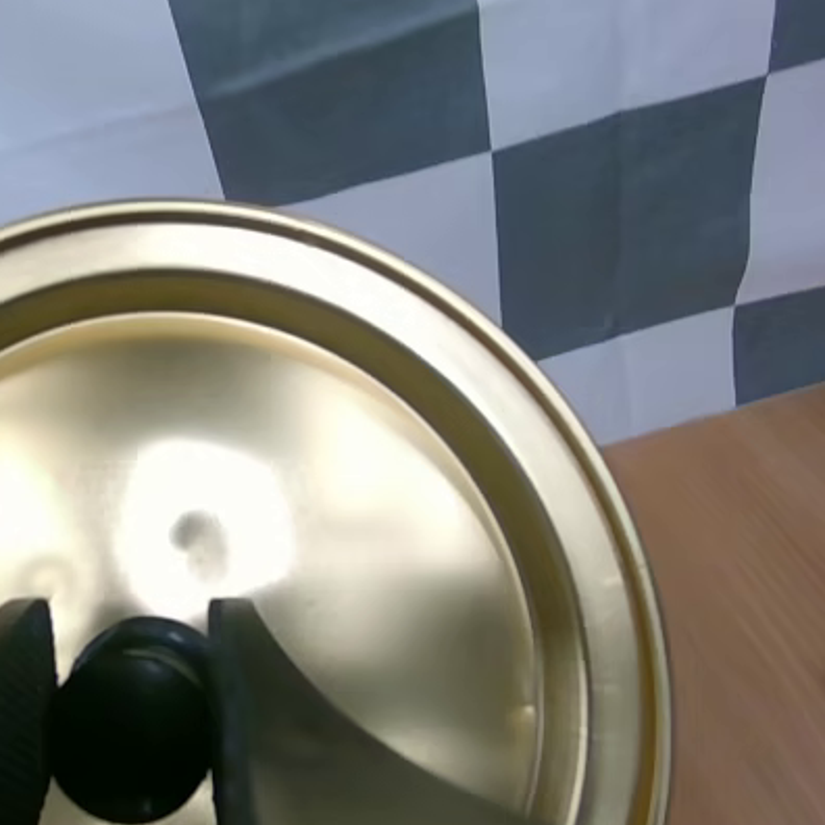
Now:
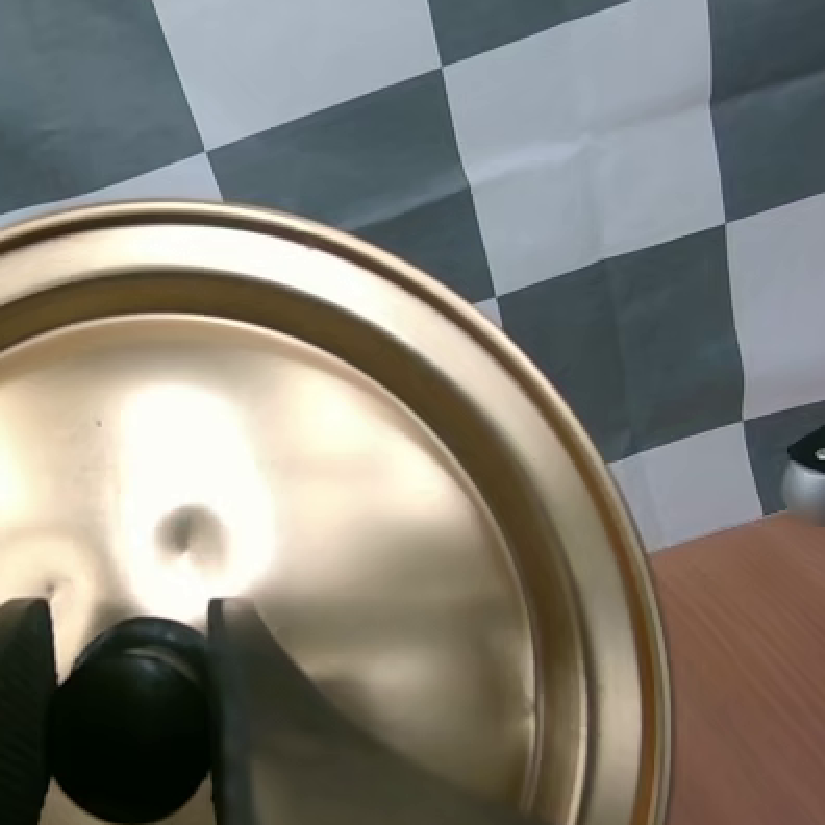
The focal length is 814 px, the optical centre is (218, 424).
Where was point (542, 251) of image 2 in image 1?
[555, 87]
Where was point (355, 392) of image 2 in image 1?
moved
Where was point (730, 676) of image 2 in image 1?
[692, 597]
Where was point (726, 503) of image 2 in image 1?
[699, 395]
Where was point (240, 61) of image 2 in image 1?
out of view
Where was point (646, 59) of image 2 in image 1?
out of view
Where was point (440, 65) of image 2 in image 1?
out of view
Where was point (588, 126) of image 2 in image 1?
out of view
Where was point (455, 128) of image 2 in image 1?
out of view
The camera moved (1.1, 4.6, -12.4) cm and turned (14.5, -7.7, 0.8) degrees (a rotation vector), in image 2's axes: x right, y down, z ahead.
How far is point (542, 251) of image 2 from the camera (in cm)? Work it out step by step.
Match in image 1: (555, 87)
Lens distortion: small
With the camera's turn undone = (555, 87) rotated by (-14.5, 7.7, -0.8) degrees = (658, 291)
Shift in x = 658 − 542 = 116 px
Pixels from centre = 658 − 218 = 440 px
Depth = (focal length × move right − pixels from centre × move ahead) ÷ shift = (814 × 1.1 − 440 × (-12.4)) ÷ 116 = (895.4 − (-5456)) ÷ 116 = 6351.4 ÷ 116 = 54.8 cm
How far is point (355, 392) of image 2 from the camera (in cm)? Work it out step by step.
Match in image 1: it moved, so can't triangulate
Depth by eye ≈ 15.2 cm
